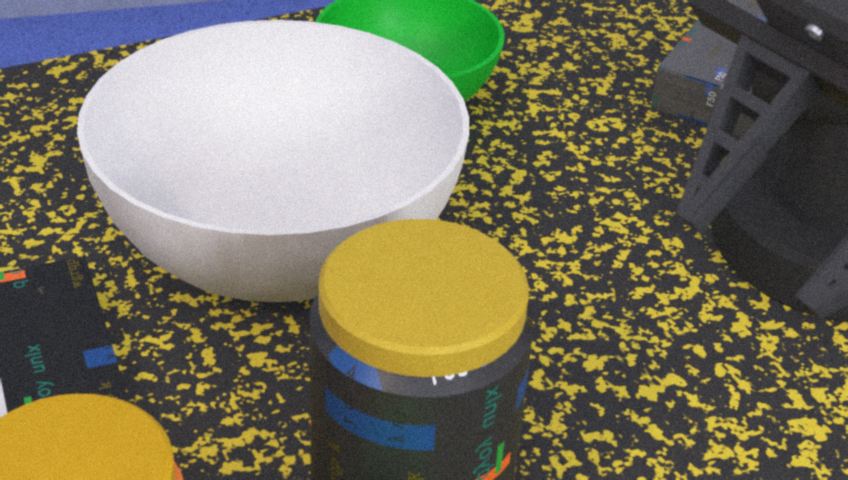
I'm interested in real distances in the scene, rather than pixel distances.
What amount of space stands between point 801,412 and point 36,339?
0.361m

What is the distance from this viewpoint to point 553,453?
623 mm

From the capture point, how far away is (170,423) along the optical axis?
62.7 cm

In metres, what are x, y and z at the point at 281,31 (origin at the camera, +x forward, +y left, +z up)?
(0.759, 0.079, 0.115)

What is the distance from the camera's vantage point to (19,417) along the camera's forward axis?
1.527ft

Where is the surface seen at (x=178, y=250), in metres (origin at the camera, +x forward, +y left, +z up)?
(0.626, 0.112, -0.005)

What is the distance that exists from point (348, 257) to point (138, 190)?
0.714ft

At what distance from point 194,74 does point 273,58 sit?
0.045 m

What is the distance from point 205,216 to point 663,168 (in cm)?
26.9

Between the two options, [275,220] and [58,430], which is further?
[275,220]

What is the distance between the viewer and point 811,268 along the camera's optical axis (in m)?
0.688

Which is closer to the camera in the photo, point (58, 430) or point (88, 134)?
point (58, 430)

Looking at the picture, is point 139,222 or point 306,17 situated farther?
point 306,17

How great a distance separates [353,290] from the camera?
0.525 m

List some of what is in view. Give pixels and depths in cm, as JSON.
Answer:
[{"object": "jar", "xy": [418, 356], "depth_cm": 50.2}]

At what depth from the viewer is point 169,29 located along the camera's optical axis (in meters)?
2.664

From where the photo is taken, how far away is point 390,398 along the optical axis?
1.681 ft

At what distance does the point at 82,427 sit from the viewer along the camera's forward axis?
18.23 inches
